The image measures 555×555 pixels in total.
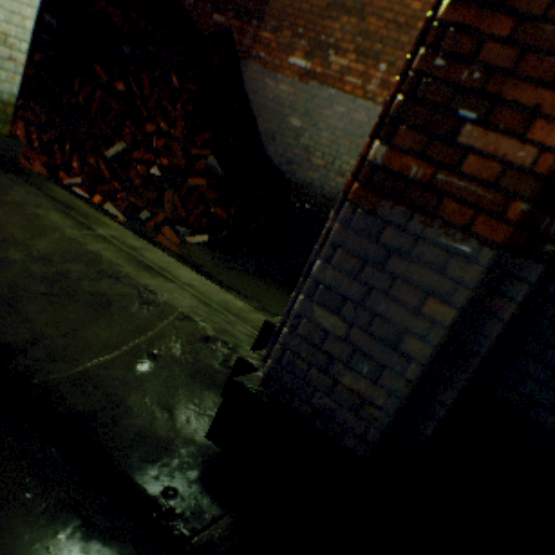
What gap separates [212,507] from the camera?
8.55ft

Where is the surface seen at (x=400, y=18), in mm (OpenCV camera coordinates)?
(1448, -3181, 8374)

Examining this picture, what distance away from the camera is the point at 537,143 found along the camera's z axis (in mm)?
2461

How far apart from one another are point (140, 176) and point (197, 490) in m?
6.11

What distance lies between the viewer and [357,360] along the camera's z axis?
9.11 ft

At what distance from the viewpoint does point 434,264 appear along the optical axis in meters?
2.62

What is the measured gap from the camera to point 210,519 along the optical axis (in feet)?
8.27

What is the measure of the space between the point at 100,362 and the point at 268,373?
3.50ft

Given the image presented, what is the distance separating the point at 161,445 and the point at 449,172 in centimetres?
183

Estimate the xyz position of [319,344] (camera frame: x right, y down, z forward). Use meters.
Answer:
(0.18, 0.34, 2.86)

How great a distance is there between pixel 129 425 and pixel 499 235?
6.33 ft

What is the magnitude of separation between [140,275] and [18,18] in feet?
9.02

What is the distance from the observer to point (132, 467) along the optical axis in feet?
8.62

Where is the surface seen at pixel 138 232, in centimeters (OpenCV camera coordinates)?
(-161, -48, 653)

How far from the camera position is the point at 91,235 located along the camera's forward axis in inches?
178

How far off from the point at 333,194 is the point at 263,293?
8.86 feet

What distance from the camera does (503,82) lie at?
252 cm

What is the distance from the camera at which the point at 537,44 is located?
2.47 metres
